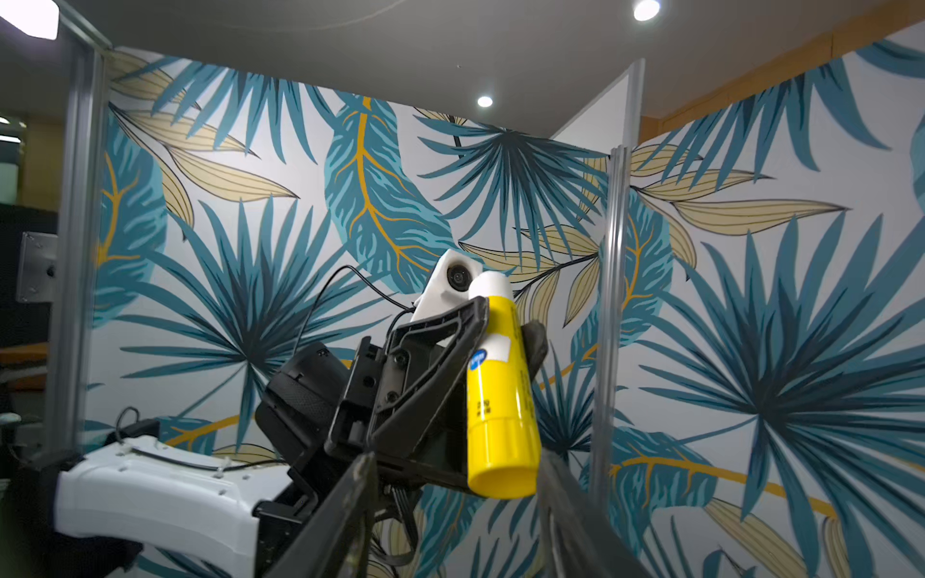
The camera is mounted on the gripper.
To be level with the yellow glue stick, the gripper must still advance 21 mm.
Measured from the camera, the yellow cap is 102 mm away.
Compared with the fingertips, the yellow cap sits off to the side by 14 mm to the right.
In the gripper frame, the vertical correction needed to align with the yellow cap is 8 mm down.
The left-right offset of the yellow glue stick with respect to the end effector is 14 mm to the right.
